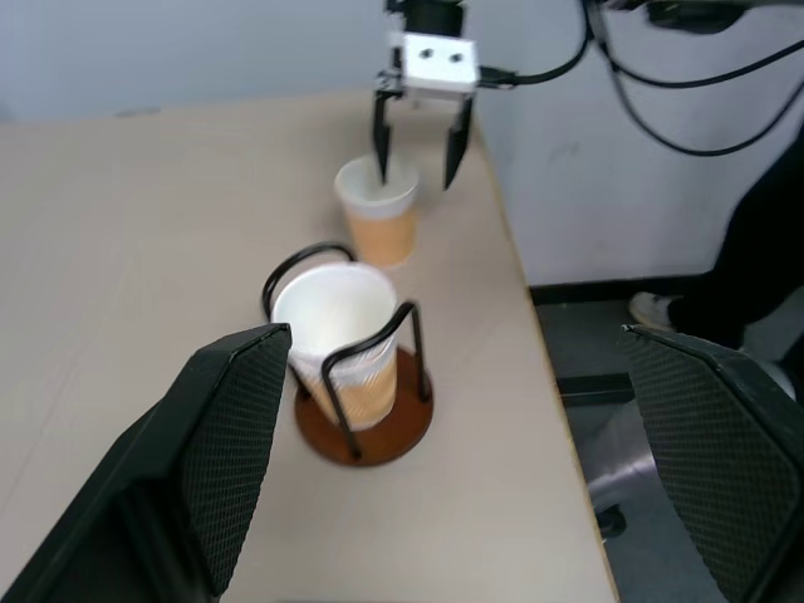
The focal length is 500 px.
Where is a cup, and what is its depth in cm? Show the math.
Location: (381, 212)
Edge pixels: (344, 210), (413, 213)
Apparent size = sqrt((413 - 344)^2 + (213 - 210)^2) = 69 px
Real size: about 5.7 cm
Distance = focal length * real size / apparent size = 500 * 5.7 / 69 = 41.3 cm
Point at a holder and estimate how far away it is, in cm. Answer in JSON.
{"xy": [383, 442], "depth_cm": 32.9}
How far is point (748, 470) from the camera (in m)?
0.067
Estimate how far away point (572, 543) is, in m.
0.289
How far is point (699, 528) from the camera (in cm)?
7.8
